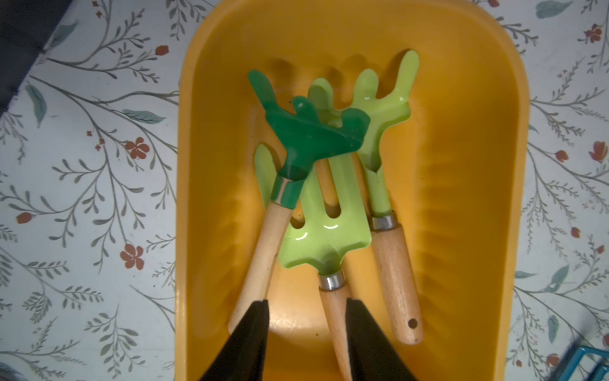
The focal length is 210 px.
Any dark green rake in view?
Yes.
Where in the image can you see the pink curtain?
Pink curtain not found.
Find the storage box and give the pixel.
187,230
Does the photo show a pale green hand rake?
Yes.
